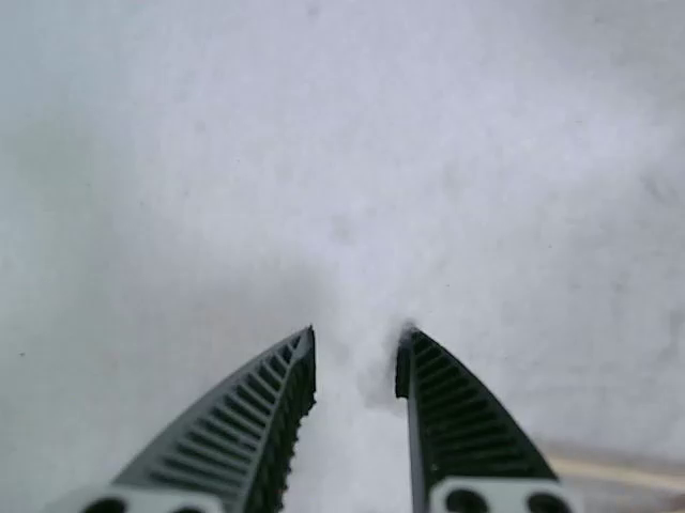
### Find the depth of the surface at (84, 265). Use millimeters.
177 mm

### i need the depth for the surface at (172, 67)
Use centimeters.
18.9 cm

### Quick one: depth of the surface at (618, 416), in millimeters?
156 mm

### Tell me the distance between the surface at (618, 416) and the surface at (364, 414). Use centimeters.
8.1 cm

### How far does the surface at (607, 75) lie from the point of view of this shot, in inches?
7.0 in

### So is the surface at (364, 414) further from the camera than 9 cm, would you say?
yes

